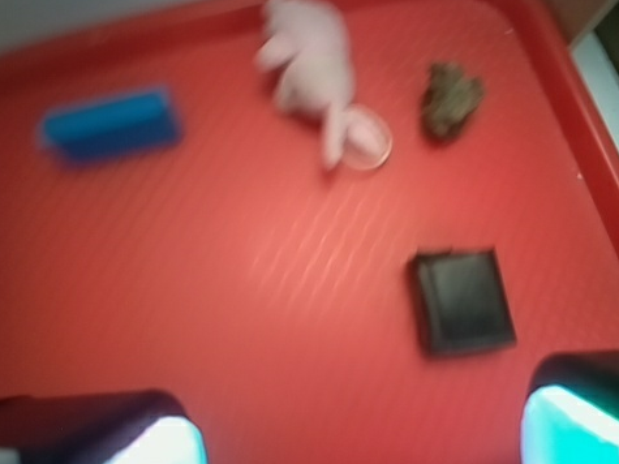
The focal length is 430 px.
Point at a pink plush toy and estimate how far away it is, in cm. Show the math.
Location: (306, 43)
Edge pixels: (275, 101), (352, 69)
Size in the image = sqrt((352 - 275)^2 + (101 - 69)^2) = 83 px
True size ≈ 4.9 cm
Depth = focal length * true size / size in the image = 430 * 4.9 / 83 = 25.4 cm
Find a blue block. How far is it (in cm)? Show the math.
Location: (119, 114)
Edge pixels: (46, 142), (173, 113)
Size in the image = sqrt((173 - 46)^2 + (142 - 113)^2) = 130 px
True size ≈ 6.9 cm
Depth = focal length * true size / size in the image = 430 * 6.9 / 130 = 22.8 cm
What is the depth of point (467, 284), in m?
0.234
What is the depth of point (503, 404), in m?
0.234
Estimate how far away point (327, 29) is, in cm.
24.9
